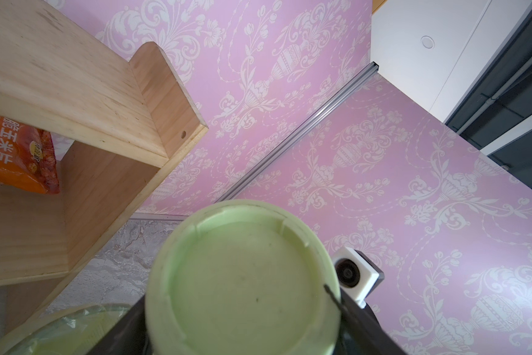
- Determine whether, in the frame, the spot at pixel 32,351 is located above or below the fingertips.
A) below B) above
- A
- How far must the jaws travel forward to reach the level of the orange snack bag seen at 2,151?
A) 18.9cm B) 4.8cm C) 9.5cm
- A
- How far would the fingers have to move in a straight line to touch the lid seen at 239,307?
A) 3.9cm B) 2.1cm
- B
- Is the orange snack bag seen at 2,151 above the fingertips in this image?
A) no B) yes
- B
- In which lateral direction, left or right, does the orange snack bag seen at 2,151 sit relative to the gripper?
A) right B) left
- B
